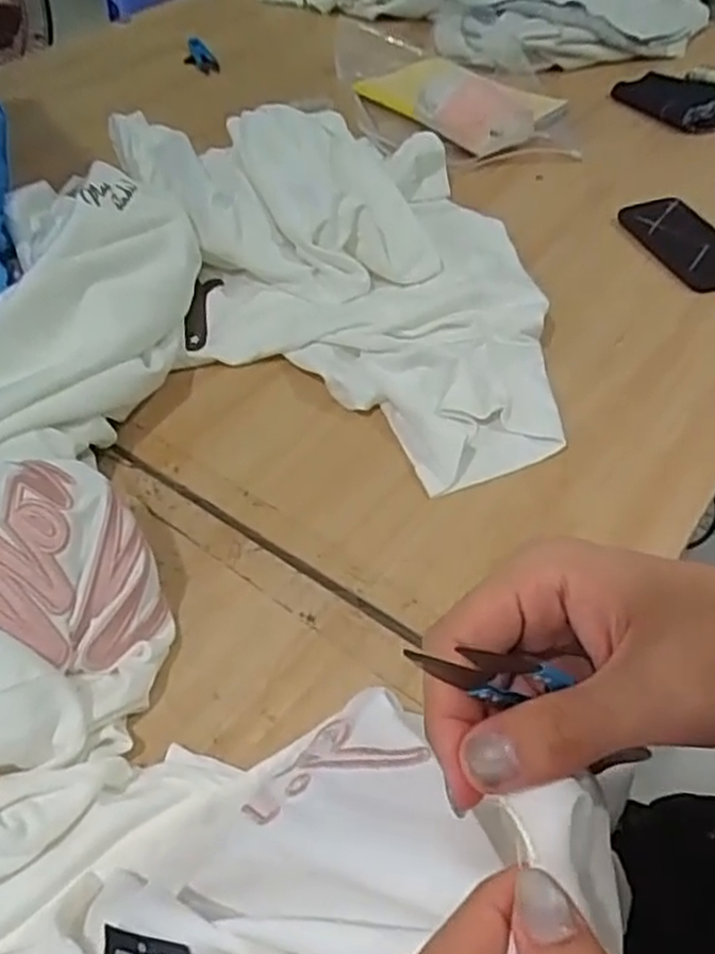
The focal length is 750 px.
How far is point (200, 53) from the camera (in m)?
1.175
